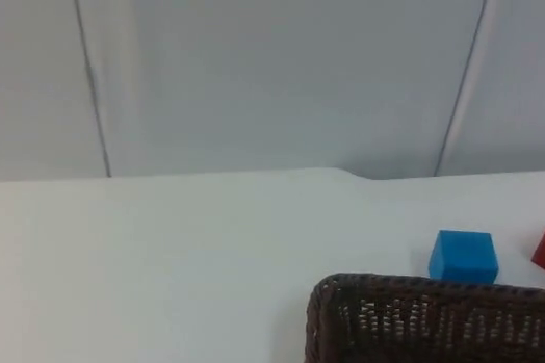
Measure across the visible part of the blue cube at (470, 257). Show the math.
Physical size ≈ 6.0 cm
Endpoints: (431, 255), (497, 259)
Size in pixels = √((497 − 431)² + (259 − 255)²) = 66 px
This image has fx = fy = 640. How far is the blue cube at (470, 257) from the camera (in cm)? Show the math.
Depth = focal length × physical size / size in pixels = 640 × 6.0 / 66 = 58.2 cm
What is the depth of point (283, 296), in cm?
61.8
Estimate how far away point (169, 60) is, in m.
0.64
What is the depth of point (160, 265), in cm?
64.4
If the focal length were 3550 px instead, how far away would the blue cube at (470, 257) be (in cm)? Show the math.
Depth = focal length × physical size / size in pixels = 3550 × 6.0 / 66 = 322.7 cm
